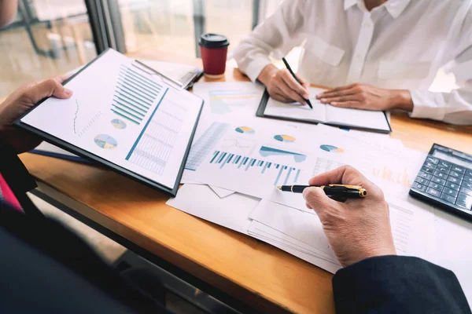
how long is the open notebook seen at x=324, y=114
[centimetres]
~29.9 cm
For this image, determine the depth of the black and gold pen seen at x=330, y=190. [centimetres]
~47.3 cm
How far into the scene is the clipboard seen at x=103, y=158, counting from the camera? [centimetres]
~47.9 cm
